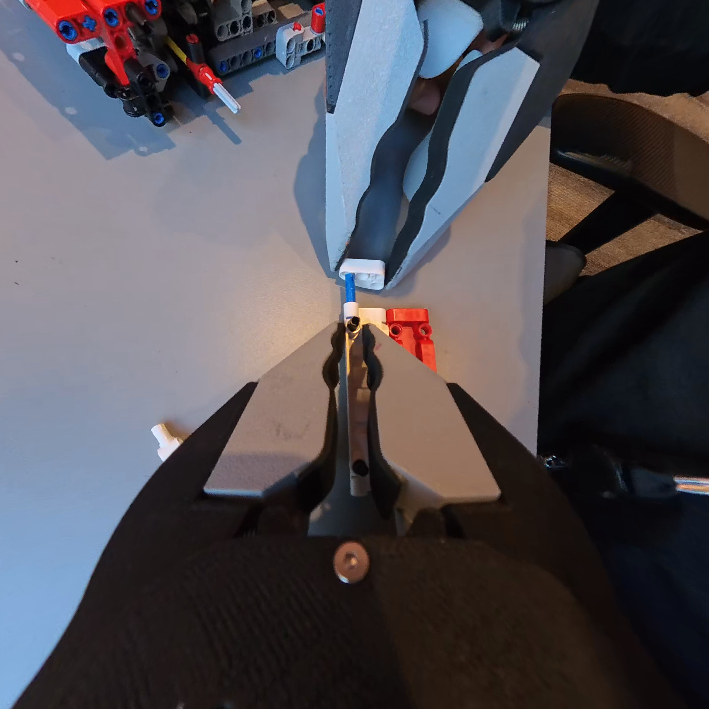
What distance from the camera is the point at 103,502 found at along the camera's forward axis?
115 millimetres

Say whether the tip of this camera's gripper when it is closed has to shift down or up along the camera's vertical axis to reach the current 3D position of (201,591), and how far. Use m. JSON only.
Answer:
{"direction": "down", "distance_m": 0.052}

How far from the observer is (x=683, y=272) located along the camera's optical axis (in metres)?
0.198

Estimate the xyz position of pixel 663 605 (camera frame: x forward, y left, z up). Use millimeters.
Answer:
(158, -165, -133)

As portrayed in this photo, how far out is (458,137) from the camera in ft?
0.397

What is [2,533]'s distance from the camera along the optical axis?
10.6 cm

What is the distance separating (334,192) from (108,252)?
104 millimetres

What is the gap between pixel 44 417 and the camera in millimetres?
115

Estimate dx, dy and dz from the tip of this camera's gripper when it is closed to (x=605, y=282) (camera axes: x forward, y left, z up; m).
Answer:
(0.096, -0.210, 0.045)

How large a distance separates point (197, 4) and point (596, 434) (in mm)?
317

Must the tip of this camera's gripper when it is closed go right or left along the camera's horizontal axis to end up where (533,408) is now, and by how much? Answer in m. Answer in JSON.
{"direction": "right", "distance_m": 0.107}

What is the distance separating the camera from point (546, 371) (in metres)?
0.229

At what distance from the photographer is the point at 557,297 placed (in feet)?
0.940

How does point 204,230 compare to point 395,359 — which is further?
point 204,230

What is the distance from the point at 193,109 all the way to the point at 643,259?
336 millimetres

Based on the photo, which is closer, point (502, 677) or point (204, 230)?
point (502, 677)

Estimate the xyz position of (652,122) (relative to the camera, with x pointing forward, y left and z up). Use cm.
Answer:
(28.1, -28.2, 21.9)

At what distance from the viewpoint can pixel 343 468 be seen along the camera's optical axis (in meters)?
0.142

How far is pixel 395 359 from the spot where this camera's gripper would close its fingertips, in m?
0.051

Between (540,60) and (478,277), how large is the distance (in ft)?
0.320

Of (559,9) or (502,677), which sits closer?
(502,677)

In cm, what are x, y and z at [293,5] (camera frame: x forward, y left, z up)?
(18.8, 3.9, 22.1)

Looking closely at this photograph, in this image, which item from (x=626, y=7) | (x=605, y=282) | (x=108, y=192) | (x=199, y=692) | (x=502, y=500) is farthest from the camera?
(x=605, y=282)

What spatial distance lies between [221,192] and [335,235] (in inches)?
2.60

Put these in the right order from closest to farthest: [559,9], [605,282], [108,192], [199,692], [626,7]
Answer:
[199,692] → [559,9] → [108,192] → [626,7] → [605,282]

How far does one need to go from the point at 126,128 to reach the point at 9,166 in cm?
5.0

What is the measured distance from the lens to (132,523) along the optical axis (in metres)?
0.059
